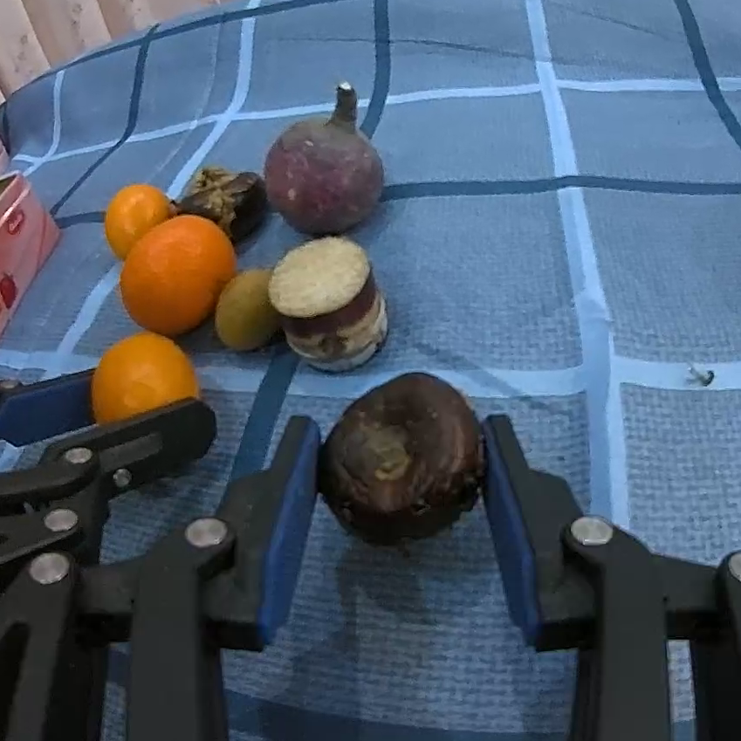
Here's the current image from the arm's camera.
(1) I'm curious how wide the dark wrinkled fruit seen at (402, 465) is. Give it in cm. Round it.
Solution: 4 cm.
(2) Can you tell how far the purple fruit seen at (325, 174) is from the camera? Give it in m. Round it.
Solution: 0.20 m.
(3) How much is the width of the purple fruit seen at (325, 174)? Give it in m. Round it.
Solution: 0.05 m.
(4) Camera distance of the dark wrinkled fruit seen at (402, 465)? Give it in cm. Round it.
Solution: 10 cm.
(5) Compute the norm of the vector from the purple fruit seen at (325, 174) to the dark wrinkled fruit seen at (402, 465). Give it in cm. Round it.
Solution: 13 cm.
